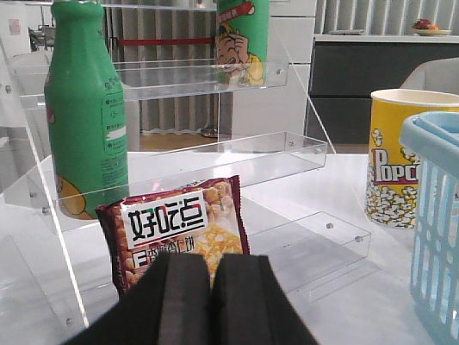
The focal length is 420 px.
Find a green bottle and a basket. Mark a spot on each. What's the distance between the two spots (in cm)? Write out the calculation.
Green bottle: at (89, 103), depth ≈ 34.6 cm
Basket: at (454, 234), depth ≈ 33.6 cm
Gap across the image ≈ 30.9 cm
Depth gap = 34.6 − 33.6 = 1.0 cm
Total distance = √(gap across the image² + depth gap²) = √(30.9² + 1.0²) = 30.9 cm
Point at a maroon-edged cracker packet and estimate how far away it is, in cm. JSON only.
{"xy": [174, 234], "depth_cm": 37.0}
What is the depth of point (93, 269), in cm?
49.3
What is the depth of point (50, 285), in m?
0.462
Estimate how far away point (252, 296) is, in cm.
9.2
